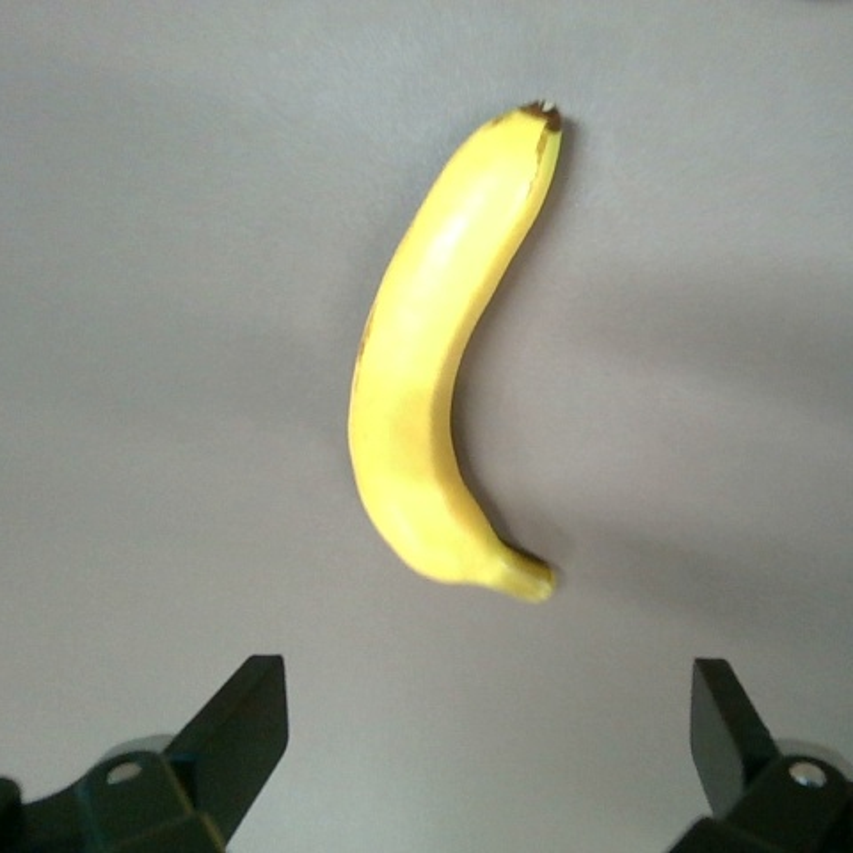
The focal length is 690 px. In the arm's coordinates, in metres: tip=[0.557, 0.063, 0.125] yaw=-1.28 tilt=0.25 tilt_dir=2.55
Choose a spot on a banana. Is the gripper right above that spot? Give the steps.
Banana: pixel (434, 365)
Spot straight below the gripper: (568, 504)
Offset right in the picture ≈ -0.043 m
Offset up in the picture ≈ 0.064 m
Picture right, in the arm's axes = (cos(yaw), sin(yaw)) = (cos(-1.28), sin(-1.28)) = (0.287, -0.958)
Picture up, in the arm's axes = (-sin(yaw), cos(yaw)) = (0.958, 0.287)
Move = offset right × picture right + offset up × picture up = -0.043 × (0.287, -0.958) + 0.064 × (0.958, 0.287) = (0.049, 0.060) m
Goal = tip + move = (0.557, 0.063) + (0.049, 0.060) = (0.606, 0.123) m
Distance to move = √(0.049² + 0.060²) = 0.077 m
Lined up (within 0.02 m)? 0.077 ≥ 0.02, so no
